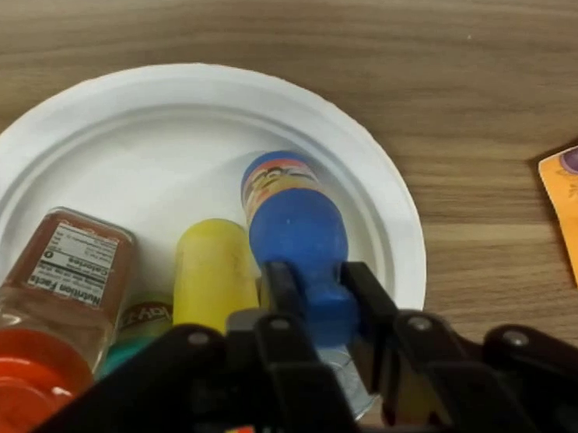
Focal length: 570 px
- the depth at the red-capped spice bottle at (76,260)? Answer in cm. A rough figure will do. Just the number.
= 21
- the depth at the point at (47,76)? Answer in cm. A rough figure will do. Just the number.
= 23
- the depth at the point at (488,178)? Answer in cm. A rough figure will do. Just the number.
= 27
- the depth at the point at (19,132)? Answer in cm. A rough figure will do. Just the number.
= 22
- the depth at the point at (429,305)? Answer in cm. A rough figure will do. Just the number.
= 30
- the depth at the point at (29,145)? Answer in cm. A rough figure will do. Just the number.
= 22
